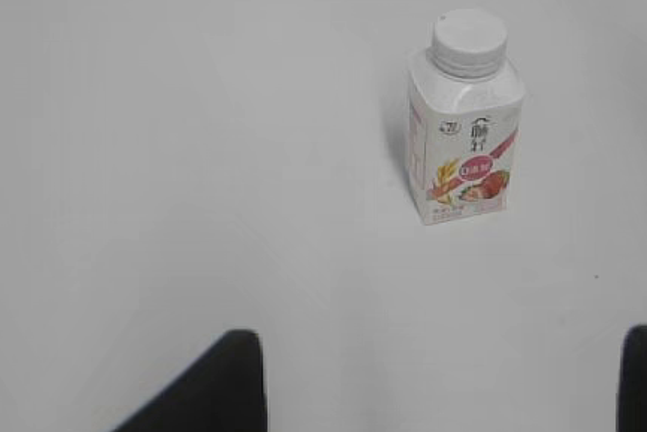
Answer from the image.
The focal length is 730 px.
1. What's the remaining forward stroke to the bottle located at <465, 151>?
About 24.4 centimeters, forward only.
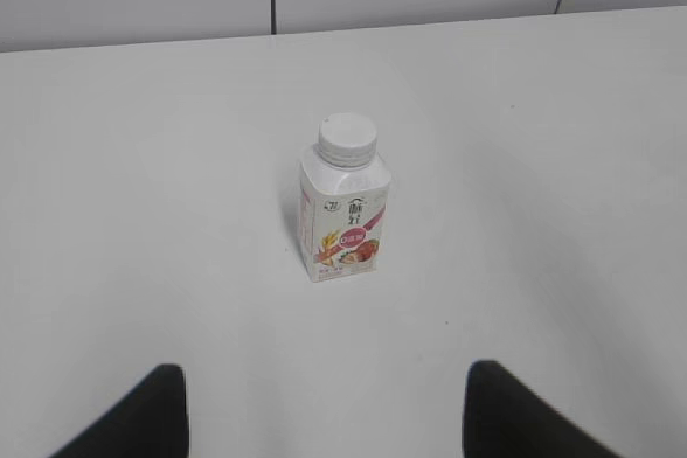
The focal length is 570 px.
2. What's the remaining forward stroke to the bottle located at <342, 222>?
About 24.3 centimeters, forward only.
